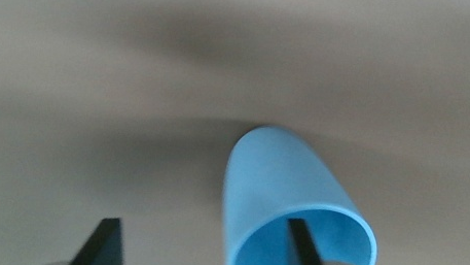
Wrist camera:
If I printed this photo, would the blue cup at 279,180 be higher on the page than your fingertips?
yes

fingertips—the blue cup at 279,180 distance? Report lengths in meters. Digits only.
0.062

